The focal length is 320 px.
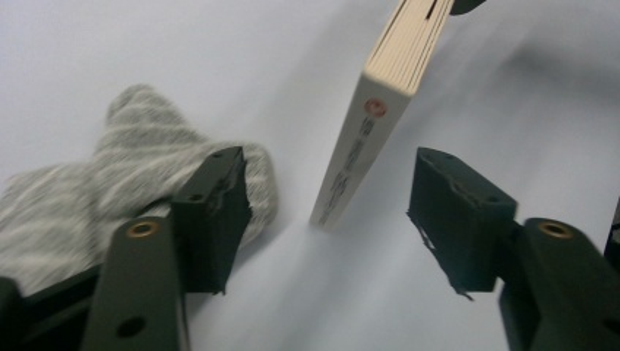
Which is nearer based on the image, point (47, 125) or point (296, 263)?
point (296, 263)

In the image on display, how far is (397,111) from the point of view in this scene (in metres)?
0.090

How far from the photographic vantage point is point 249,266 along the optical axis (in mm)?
184

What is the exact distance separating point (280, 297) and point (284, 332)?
0.059 feet

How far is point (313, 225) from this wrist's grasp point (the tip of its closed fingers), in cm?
9.2

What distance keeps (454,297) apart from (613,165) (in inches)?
7.09

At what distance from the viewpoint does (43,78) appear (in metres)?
0.227

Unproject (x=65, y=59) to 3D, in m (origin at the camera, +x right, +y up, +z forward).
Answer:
(-0.184, 0.088, 0.236)

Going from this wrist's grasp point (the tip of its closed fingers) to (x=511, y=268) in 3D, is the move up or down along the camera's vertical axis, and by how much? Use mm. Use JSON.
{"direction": "down", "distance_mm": 19}

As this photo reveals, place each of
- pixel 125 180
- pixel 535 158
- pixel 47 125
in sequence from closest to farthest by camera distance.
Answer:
1. pixel 125 180
2. pixel 47 125
3. pixel 535 158

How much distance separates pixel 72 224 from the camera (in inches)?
5.82

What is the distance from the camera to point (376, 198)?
0.212m

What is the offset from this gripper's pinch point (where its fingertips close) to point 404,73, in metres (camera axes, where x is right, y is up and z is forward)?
(0.016, 0.030, -0.026)

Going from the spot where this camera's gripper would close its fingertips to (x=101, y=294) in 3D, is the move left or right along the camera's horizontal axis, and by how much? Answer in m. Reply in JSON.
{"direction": "left", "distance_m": 0.047}

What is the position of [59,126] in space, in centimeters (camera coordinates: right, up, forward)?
(-16.8, 3.3, 21.1)

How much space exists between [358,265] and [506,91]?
0.204 meters

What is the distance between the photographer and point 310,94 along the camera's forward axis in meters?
0.246

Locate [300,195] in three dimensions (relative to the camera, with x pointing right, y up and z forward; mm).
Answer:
(-6, -13, 207)

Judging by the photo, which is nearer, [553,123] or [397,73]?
[397,73]

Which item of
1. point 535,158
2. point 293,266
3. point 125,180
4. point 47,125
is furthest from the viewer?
point 535,158

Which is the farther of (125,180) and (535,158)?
(535,158)

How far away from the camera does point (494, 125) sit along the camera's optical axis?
0.252 m

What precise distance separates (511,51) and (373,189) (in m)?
0.208

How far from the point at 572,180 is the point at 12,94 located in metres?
0.407

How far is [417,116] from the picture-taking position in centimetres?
24.8

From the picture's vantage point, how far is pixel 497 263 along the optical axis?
75 mm

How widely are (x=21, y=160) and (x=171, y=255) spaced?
0.204m
